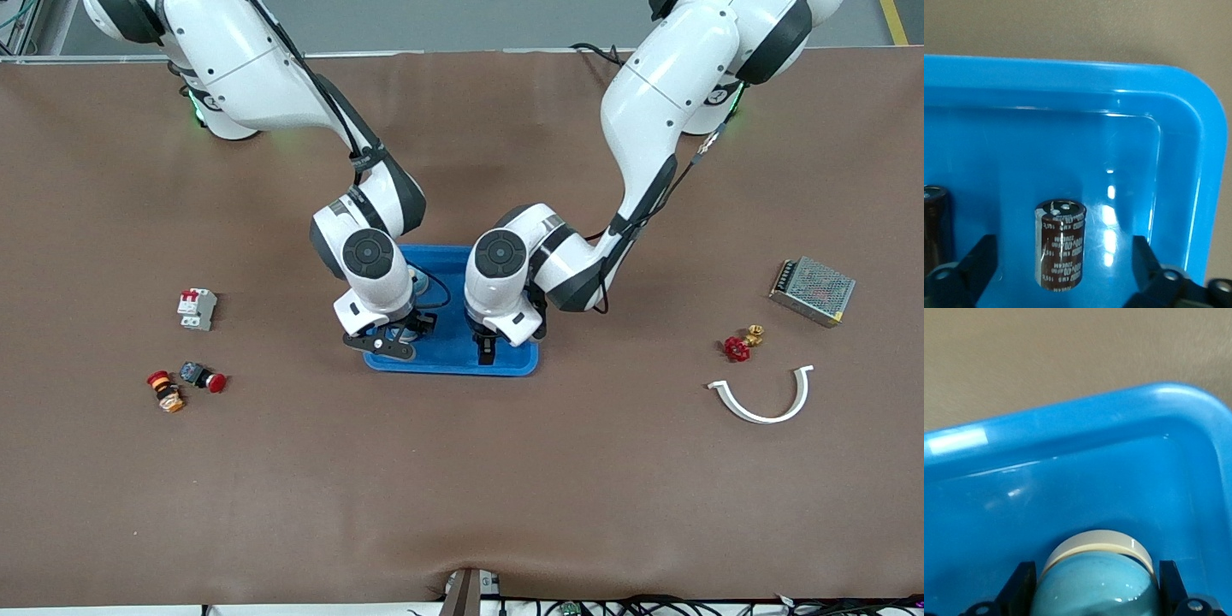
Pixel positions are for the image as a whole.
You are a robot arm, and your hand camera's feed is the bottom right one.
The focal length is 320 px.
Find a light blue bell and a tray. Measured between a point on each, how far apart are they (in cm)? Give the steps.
Light blue bell: pixel (1095, 592), depth ≈ 12.5 cm
Tray: pixel (1058, 416), depth ≈ 12.7 cm
Difference across the image ≈ 7.1 cm
Depth difference = 12.7 − 12.5 = 0.2 cm
Total distance = √(difference across the image² + depth difference²) = √(7.1² + 0.2²) = 7.1 cm
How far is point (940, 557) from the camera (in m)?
0.170
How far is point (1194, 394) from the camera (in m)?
0.128
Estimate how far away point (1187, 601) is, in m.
0.114
